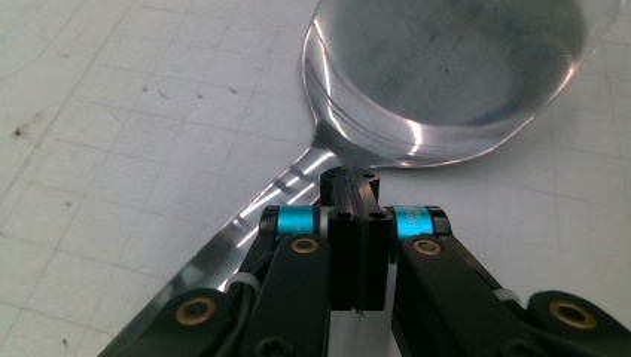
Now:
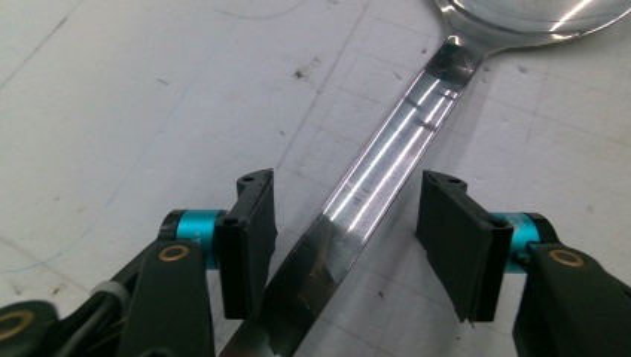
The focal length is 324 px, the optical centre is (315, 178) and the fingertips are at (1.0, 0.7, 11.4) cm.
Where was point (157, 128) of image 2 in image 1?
out of view
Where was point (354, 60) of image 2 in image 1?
[77, 108]
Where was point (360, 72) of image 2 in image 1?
[81, 121]
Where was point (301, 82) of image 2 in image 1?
[19, 140]
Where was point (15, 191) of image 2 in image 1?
out of view
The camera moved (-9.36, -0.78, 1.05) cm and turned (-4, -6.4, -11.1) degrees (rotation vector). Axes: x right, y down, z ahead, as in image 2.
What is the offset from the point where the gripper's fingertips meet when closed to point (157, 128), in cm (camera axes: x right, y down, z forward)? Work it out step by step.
In image 1: out of view, so can't triangulate
Estimated depth ≈ 12.6 cm
Right of the camera = (x - centre x) * depth / focal length = (157 - 315) * 12.6 / 324 = -6.1 cm
Down from the camera = (y - centre y) * depth / focal length = (128 - 178) * 12.6 / 324 = -1.9 cm
Offset = (right, down, depth) - fingertips = (-6.1, -1.9, 12.6) - (1.0, 0.7, 11.4) = (-7.1, -2.6, 1.2) cm
If I closed now, would that point be between the fingertips? no
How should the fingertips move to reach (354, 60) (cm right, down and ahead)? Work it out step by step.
In image 1: (77, 108)
Lens distortion: small
Without the rotation = (77, 108) rotated by (4, 6.4, 11.1) degrees = (143, 50)
Disparity in x = 143 - 354 = -211 px
Pixels from centre = 143 - 315 = -172 px
Depth = (focal length * move right - pixels from centre * move ahead) / disparity = (324 * (-9.36) - (-172) * 1.05) / (-211) = (-3032.64 - (-180.6)) / (-211) = -2852.04 / (-211) = 13.5 cm
Right of the camera = (x - centre x) * depth / focal length = (354 - 315) * 13.5 / 324 = 1.6 cm
Down from the camera = (y - centre y) * depth / focal length = (60 - 178) * 13.5 / 324 = -4.9 cm
Offset = (right, down, depth) - fingertips = (1.6, -4.9, 13.5) - (1.0, 0.7, 11.4) = (0.6, -5.6, 2.1) cm
If I closed now, would that point be between the fingertips? no
